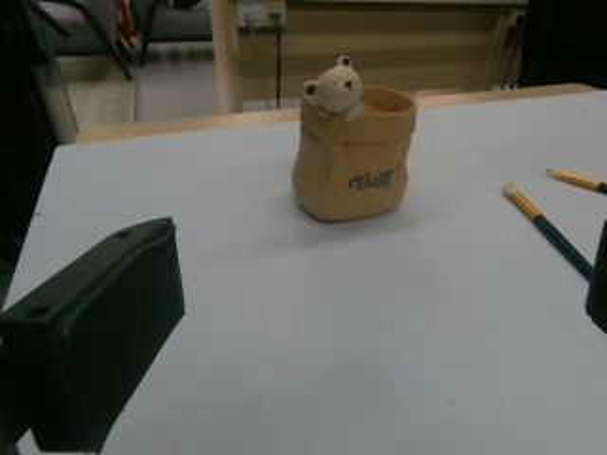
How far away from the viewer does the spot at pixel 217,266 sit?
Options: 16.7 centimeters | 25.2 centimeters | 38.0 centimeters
25.2 centimeters

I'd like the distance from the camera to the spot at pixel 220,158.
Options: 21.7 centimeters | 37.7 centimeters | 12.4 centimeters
37.7 centimeters

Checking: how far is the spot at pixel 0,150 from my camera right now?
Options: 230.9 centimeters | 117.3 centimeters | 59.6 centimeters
117.3 centimeters

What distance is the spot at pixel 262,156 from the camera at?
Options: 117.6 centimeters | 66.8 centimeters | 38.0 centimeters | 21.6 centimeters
38.0 centimeters

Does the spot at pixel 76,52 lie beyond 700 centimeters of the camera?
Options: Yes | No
No

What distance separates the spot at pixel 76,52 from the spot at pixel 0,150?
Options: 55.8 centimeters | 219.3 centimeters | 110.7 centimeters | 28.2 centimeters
219.3 centimeters

